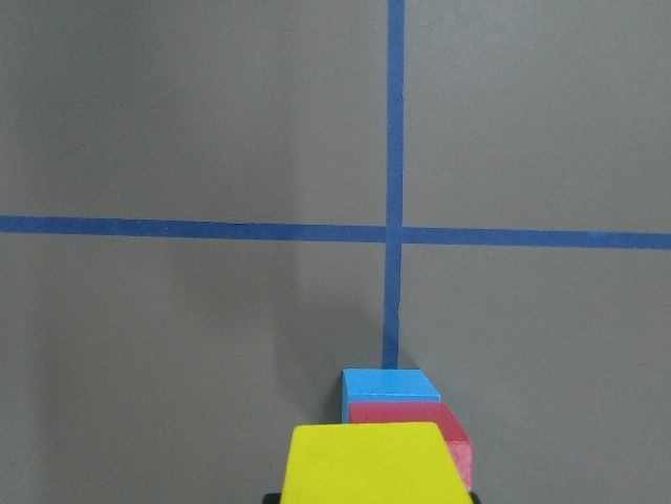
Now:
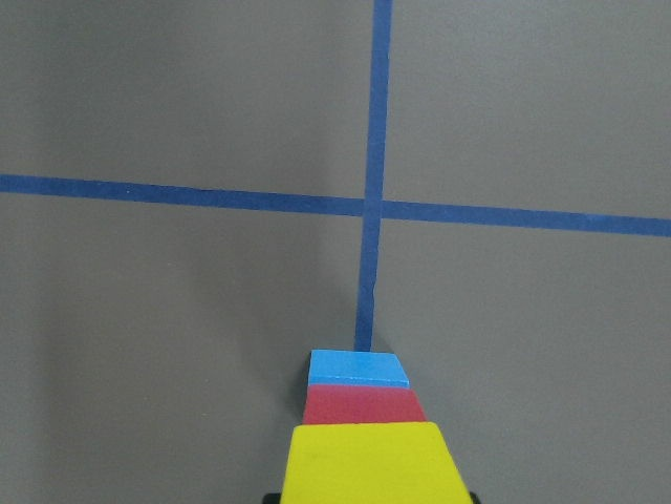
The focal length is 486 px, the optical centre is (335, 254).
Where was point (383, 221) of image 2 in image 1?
[404, 246]
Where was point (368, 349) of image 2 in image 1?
[395, 366]
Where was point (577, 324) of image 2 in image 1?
[587, 334]
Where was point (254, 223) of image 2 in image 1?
[284, 253]
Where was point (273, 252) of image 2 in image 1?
[303, 279]
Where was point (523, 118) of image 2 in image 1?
[528, 146]
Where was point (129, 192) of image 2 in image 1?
[166, 229]
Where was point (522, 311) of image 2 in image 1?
[536, 324]
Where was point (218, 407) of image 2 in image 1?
[256, 429]
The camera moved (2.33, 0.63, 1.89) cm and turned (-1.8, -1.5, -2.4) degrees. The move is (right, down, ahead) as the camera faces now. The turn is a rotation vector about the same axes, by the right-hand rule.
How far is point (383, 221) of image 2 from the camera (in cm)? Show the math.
Same point in image 1: (404, 246)
Lens distortion: small
With the camera's turn undone = (404, 246) rotated by (1.8, 1.5, 2.4) degrees = (418, 234)
Parallax in x = 418 - 383 = 35 px
Pixels from centre = 418 - 335 = 83 px
Depth = (focal length * move right - pixels from centre * move ahead) / parallax = (486 * 2.33 - 83 * 1.89) / 35 = (1132.38 - 156.87) / 35 = 975.51 / 35 = 27.9 cm
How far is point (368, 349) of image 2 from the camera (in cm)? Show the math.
Same point in image 1: (395, 366)
Lens distortion: small
With the camera's turn undone = (395, 366) rotated by (1.8, 1.5, 2.4) degrees = (403, 353)
Parallax in x = 403 - 368 = 35 px
Pixels from centre = 403 - 335 = 68 px
Depth = (focal length * move right - pixels from centre * move ahead) / parallax = (486 * 2.33 - 68 * 1.89) / 35 = (1132.38 - 128.52) / 35 = 1003.86 / 35 = 28.7 cm
